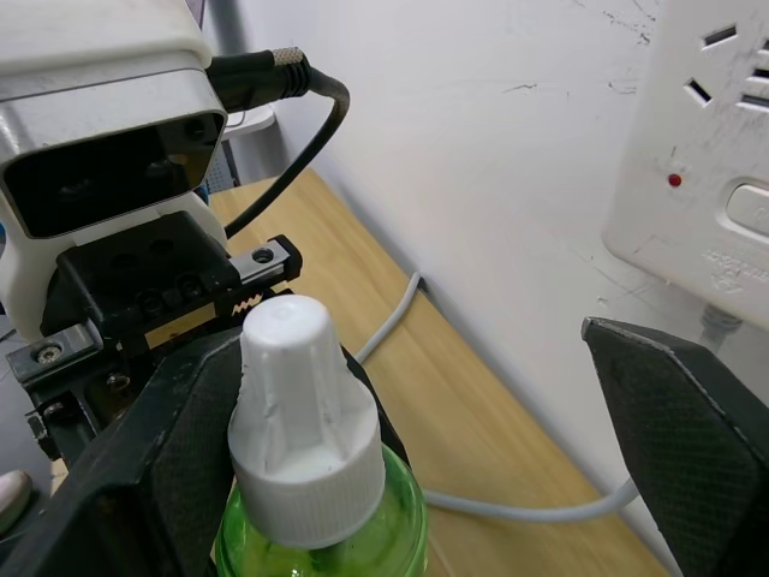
Check whether the white cap measures more than 5.5 cm from side to side. Answer yes or no.
No
What is the true length of the white cap, not its size in pixels?
4.3 cm
What's the depth to the white cap?
7.7 cm
